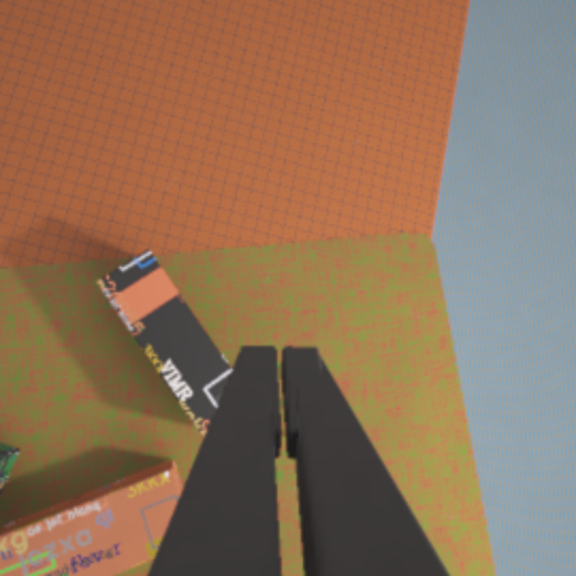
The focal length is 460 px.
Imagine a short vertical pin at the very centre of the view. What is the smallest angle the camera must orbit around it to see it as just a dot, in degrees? 16
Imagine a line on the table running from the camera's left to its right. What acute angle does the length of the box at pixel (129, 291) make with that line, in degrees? 54
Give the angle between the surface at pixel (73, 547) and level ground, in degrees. 0
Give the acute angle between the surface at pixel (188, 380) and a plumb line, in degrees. 90
